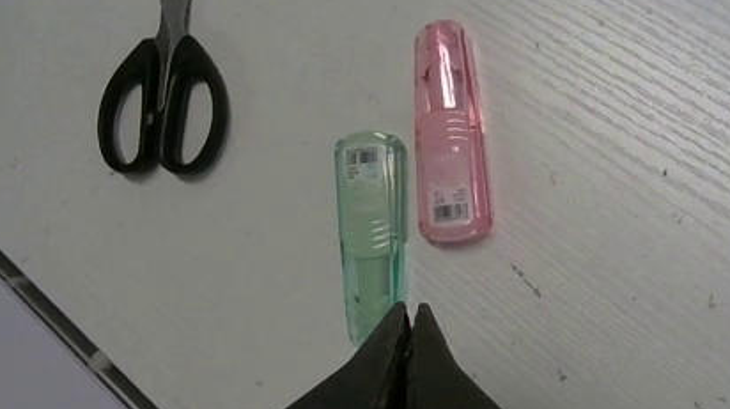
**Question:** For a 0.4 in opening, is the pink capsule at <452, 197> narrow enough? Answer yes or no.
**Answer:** no

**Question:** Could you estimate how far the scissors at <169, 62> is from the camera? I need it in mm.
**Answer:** about 307 mm

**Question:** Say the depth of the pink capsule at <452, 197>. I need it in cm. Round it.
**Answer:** about 26 cm

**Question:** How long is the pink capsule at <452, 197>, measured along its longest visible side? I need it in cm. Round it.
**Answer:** about 8 cm

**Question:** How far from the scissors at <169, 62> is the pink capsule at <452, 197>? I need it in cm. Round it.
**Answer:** about 15 cm

